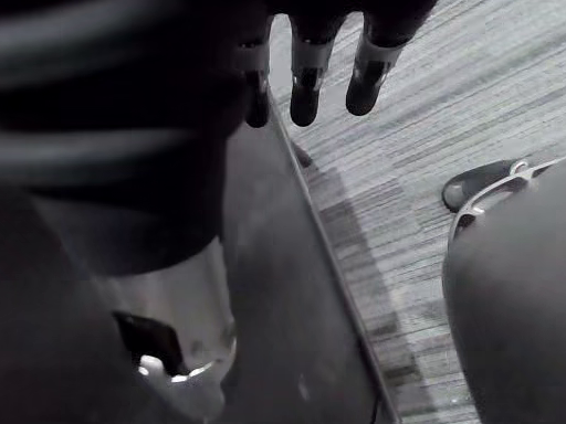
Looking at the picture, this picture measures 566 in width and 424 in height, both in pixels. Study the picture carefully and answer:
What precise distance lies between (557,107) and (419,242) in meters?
0.30

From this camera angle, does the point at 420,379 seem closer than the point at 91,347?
No

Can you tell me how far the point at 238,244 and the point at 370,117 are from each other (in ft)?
1.72

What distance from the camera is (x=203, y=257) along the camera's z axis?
9.3 cm

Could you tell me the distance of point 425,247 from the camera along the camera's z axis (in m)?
0.60

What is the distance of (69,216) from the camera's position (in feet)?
0.20

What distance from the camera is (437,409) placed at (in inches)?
22.24

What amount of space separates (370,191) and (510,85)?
0.925 feet

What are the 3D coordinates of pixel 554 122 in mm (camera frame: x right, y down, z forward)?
(426, -142, 540)

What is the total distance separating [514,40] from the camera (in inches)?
22.53

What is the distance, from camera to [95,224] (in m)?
0.06

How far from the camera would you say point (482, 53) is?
59.0cm

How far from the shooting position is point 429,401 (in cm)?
56.9

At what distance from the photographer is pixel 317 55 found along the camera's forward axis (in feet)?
0.52

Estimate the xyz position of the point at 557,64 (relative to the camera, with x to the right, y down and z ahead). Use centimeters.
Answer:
(43.9, -23.7, 54.5)

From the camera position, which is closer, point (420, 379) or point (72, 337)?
point (72, 337)

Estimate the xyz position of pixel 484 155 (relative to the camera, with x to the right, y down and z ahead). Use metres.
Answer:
(0.338, -0.096, 0.576)

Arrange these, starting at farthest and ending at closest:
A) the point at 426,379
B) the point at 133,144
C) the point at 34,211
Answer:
the point at 426,379, the point at 34,211, the point at 133,144

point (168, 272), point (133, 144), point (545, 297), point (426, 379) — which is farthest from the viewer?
point (426, 379)

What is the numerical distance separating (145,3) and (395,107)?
66.5 cm

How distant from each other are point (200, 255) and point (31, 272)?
0.06 metres

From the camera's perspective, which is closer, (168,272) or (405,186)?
(168,272)

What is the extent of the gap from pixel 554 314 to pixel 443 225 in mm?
469
